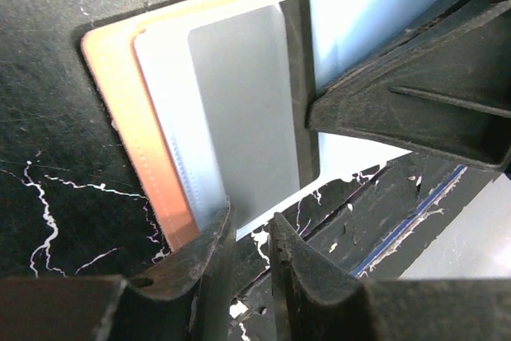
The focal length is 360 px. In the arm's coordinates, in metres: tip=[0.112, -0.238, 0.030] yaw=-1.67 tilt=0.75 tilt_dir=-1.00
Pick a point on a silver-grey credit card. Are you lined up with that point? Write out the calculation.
Silver-grey credit card: pixel (250, 113)
Going straight down, the gripper lands at: (235, 206)
Error right in the image ≈ 0.007 m
Error up in the image ≈ 0.041 m
Image right, in the arm's axes = (cos(yaw), sin(yaw)) = (cos(-1.67), sin(-1.67)) = (-0.099, -0.995)
Image up, in the arm's axes = (-sin(yaw), cos(yaw)) = (0.995, -0.099)
Move = error right · image right + error up · image up = 0.007 · (-0.099, -0.995) + 0.041 · (0.995, -0.099) = (0.040, -0.011) m
Goal = tip + move = (0.112, -0.238) + (0.040, -0.011) = (0.152, -0.249) m
Length of the move = √(0.040² + (-0.011)²) = 0.041 m
Lined up (within 0.02 m)? 0.041 ≥ 0.02, so no
